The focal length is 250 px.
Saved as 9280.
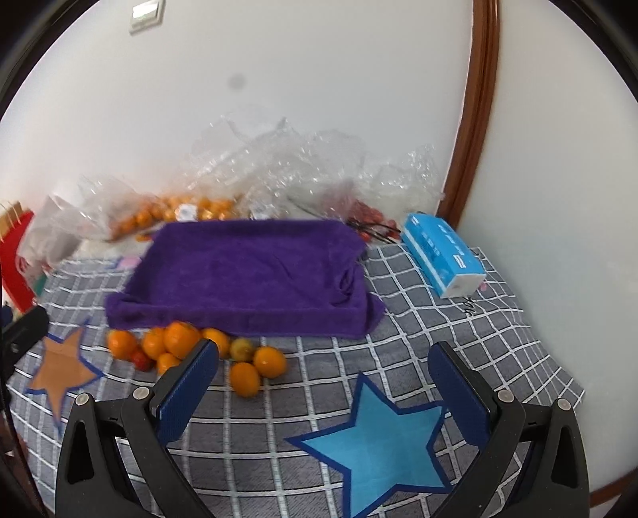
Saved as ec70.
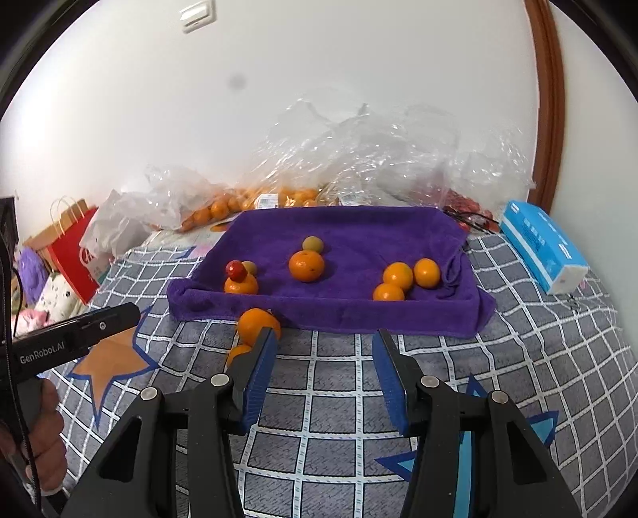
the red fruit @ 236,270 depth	25.3 cm.
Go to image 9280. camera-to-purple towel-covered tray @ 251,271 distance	35.6 cm.
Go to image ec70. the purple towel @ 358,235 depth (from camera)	36.5 cm.
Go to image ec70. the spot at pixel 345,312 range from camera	22.7 cm.
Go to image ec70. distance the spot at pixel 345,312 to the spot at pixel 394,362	14.2 cm.
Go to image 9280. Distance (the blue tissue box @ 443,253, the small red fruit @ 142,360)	42.5 cm.
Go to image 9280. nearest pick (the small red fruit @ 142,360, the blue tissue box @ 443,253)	The small red fruit.
